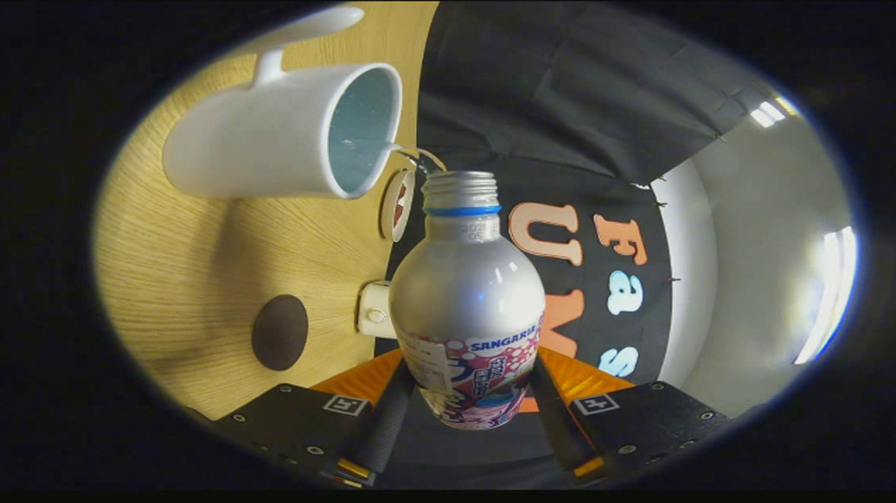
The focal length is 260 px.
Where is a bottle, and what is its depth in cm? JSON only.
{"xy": [467, 302], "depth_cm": 8.7}
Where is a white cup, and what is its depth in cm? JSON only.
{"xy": [288, 135], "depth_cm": 6.7}
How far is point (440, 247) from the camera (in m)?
0.095
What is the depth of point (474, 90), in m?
0.706
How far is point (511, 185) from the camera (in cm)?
95.2
